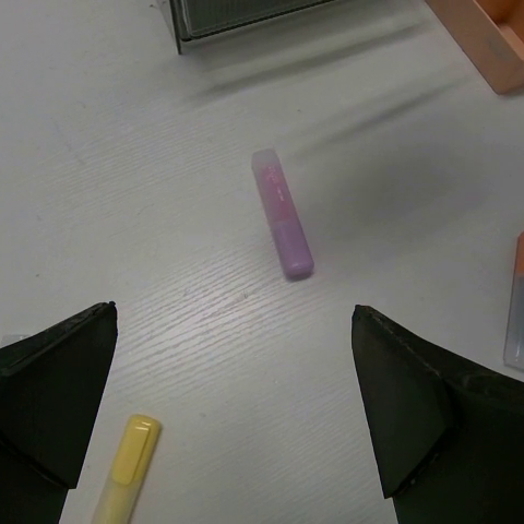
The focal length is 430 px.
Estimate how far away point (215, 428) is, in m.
0.315
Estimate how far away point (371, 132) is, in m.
0.400
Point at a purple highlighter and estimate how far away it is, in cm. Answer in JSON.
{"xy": [281, 212], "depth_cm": 35.6}
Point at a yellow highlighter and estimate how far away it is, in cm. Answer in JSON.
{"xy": [132, 457], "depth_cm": 29.5}
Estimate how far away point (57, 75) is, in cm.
41.6
